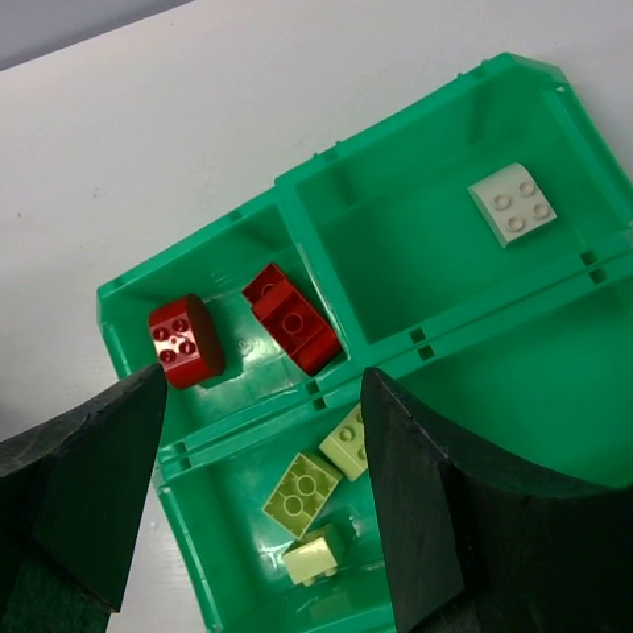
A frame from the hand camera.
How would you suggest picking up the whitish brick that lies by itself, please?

Gently grip it by two opposite sides and lift it straight up, keeping clear of the compartment walls.

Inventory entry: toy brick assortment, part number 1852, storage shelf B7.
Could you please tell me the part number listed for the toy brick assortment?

The part number listed is 1852.

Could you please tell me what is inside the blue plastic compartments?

The compartments are actually green rather than blue, and they hold a few toy bricks.

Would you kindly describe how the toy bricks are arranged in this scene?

The bricks appear to be sorted by colour into separate compartments. Red ones share one section, pale yellow-green ones share another, and a single whitish one sits apart. Two dark gripper fingers reach in from the bottom of the view.

In this wrist-cam shot, is the cream brick seen at [512, 205] right of the fingers? True or false?

True

